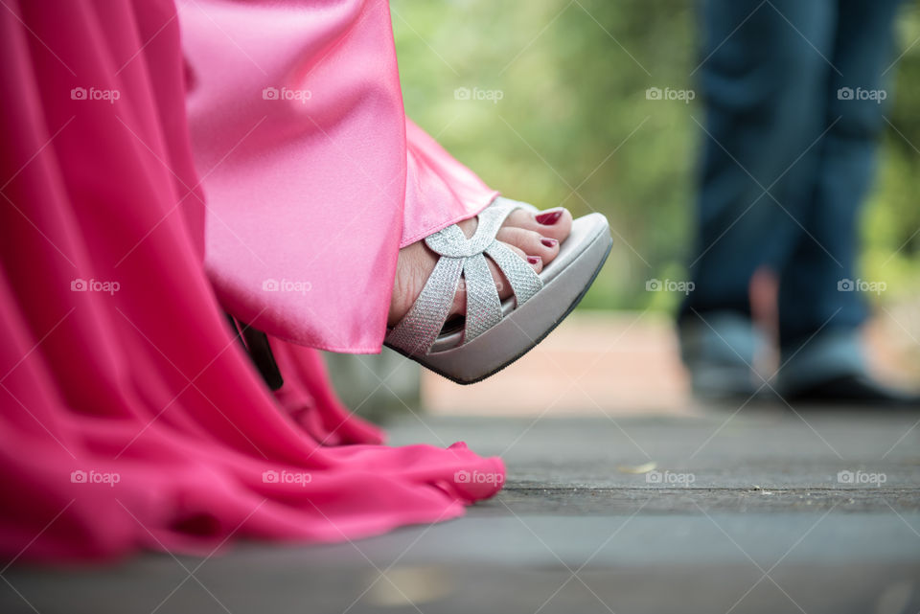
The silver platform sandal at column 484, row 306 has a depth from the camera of 75.3 centimetres.
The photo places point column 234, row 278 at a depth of 73.5 centimetres.
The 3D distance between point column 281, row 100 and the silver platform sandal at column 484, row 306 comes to 17.0 centimetres.
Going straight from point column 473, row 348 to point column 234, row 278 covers 14.6 centimetres.
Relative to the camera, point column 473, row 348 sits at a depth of 76.3 centimetres.
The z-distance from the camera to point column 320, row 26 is 76.7 centimetres.
